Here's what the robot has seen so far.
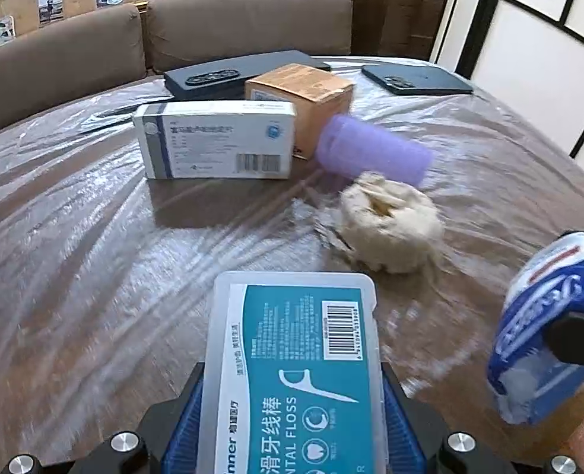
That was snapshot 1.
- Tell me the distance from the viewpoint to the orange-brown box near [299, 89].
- 8.5 in
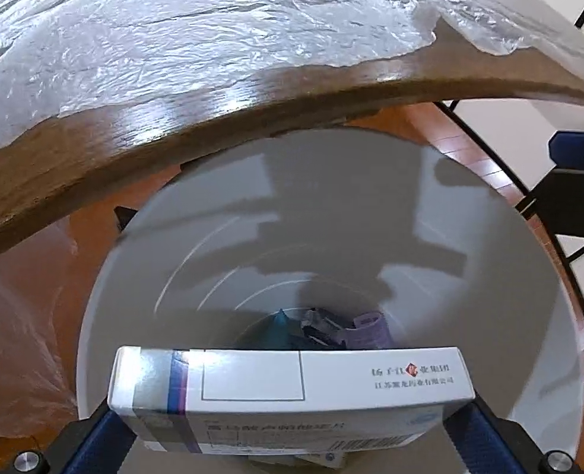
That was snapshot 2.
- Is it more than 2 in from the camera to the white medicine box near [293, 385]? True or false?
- true
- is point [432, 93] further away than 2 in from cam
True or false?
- true
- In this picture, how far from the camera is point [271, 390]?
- 3.0 in
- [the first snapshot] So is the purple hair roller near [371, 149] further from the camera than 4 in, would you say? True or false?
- true
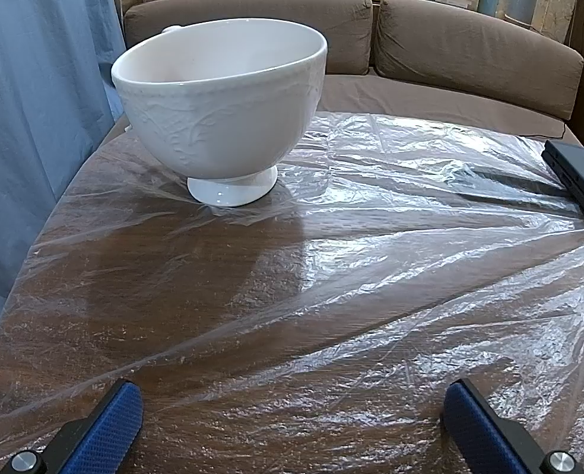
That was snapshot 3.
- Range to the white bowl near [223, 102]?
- 4.2 in
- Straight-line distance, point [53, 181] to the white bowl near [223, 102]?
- 38.1 in
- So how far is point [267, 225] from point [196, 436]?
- 3.4 in
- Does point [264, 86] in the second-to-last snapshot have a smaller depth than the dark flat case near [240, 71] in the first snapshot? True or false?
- true
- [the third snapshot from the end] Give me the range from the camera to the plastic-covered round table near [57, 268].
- 6.4 in
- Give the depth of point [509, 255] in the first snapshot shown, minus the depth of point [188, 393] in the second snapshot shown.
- 4.9 in
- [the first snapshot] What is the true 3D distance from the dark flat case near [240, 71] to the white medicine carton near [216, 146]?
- 5.5 in
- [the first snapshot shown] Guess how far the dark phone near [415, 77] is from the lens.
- 14.7 in
